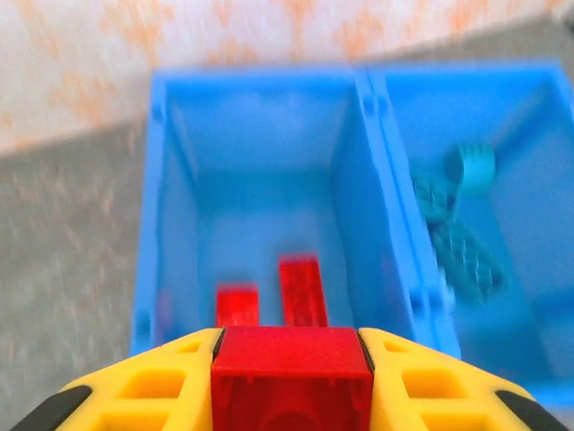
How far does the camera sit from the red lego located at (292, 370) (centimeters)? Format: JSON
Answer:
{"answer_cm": 6.5}
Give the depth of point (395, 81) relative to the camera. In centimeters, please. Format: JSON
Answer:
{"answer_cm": 26.3}
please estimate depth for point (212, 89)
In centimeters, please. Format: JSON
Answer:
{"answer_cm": 25.4}
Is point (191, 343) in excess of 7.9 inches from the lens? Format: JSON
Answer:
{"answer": false}
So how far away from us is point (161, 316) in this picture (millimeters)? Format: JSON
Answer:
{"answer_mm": 195}
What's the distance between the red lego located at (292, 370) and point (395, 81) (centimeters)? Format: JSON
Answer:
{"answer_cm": 24.7}
